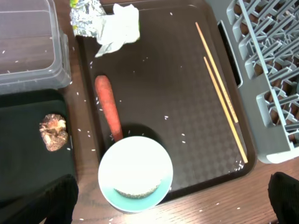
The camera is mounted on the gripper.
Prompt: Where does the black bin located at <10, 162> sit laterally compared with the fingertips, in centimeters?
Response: Roughly 27.5 cm to the left for the black bin located at <10, 162>.

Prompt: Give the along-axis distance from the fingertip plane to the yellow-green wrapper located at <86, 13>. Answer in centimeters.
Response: 33.4 cm in the pointing direction.

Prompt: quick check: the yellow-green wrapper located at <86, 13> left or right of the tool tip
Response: I'm going with left.

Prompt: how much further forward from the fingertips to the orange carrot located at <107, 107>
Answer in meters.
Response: About 0.259 m along the axis.

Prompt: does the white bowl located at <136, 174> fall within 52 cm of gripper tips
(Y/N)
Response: Y.

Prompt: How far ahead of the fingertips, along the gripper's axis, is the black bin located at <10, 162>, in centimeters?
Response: Something like 19.4 cm.

